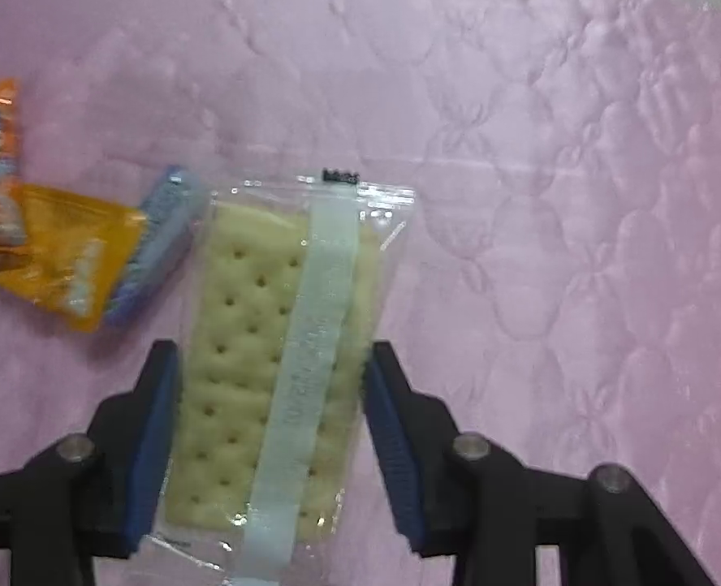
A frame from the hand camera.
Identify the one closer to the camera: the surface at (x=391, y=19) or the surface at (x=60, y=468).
surface at (x=60, y=468)

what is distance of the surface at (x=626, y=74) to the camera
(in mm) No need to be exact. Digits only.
258

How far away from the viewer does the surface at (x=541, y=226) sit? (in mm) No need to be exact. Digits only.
227

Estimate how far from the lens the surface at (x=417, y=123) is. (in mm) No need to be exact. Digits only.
236

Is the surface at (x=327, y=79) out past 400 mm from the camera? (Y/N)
N.

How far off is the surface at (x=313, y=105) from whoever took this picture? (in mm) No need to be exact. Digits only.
234

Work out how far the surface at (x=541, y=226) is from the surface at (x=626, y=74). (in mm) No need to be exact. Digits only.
133

